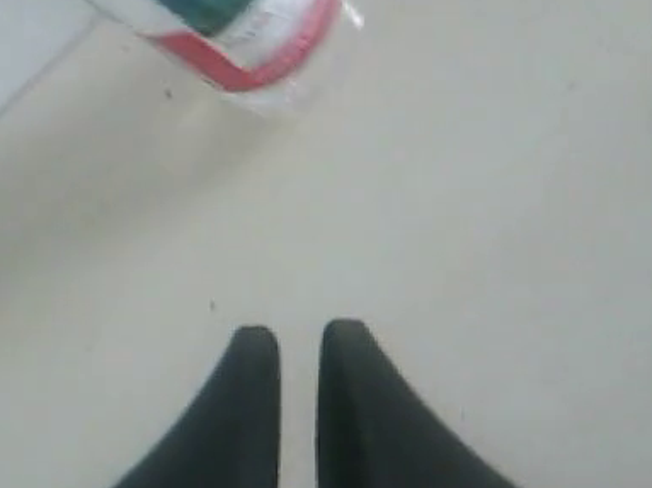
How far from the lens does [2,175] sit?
41.1cm

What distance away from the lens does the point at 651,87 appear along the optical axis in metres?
0.311

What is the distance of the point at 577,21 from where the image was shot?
1.047 ft

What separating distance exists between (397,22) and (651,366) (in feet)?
0.538

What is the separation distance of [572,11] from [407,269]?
0.384 feet

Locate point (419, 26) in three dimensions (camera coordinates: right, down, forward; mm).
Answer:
(38, -88, 339)

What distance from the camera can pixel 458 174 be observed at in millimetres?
336

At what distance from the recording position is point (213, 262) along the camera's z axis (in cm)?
37.2

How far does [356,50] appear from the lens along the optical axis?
0.348m

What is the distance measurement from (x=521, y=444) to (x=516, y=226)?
0.084 meters

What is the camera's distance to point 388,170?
0.346 m

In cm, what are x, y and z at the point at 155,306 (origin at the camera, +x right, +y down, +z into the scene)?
(-7.8, 2.9, 38.1)

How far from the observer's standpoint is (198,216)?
1.230 feet

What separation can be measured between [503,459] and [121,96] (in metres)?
0.232

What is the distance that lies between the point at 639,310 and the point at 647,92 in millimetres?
79

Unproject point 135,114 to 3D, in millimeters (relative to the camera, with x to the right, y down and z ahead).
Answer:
(-89, -60, 386)

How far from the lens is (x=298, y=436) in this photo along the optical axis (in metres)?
0.357

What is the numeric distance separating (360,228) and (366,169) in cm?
2.5
